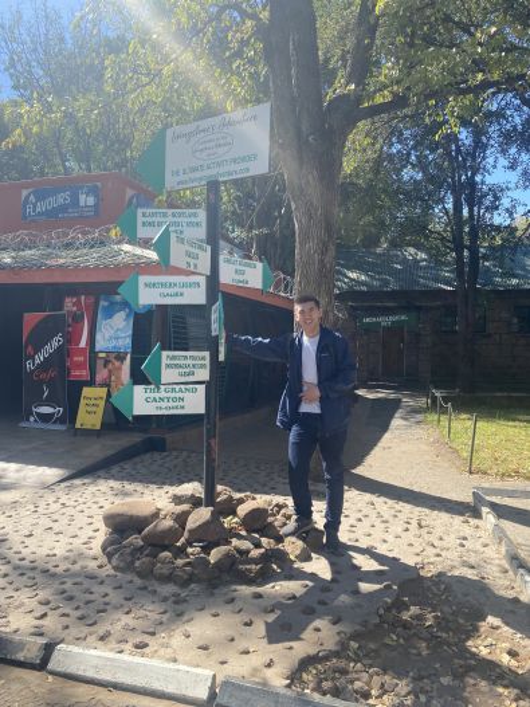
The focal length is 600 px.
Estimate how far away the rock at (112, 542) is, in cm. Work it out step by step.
Opposite edges: (100, 548), (120, 536)
Physical size ≈ 17.9 cm
Size in pixels = √((120 − 100)² + (548 − 536)²) = 23 px
Distance = focal length × physical size / size in pixels = 600 × 17.9 / 23 = 467.0 cm
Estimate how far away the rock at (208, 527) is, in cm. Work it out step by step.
Opposite edges: (184, 531), (227, 531)
Physical size ≈ 31.1 cm
Size in pixels = 227 − 184 = 43 px
Distance = focal length × physical size / size in pixels = 600 × 31.1 / 43 = 434.0 cm
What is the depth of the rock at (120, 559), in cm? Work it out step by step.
Opposite edges: (110, 560), (134, 560)
Physical size ≈ 17.5 cm
Size in pixels = 134 − 110 = 24 px
Distance = focal length × physical size / size in pixels = 600 × 17.5 / 24 = 437.5 cm
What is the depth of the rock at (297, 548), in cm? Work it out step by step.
Opposite edges: (284, 549), (310, 549)
Physical size ≈ 18.9 cm
Size in pixels = 310 − 284 = 26 px
Distance = focal length × physical size / size in pixels = 600 × 18.9 / 26 = 436.2 cm
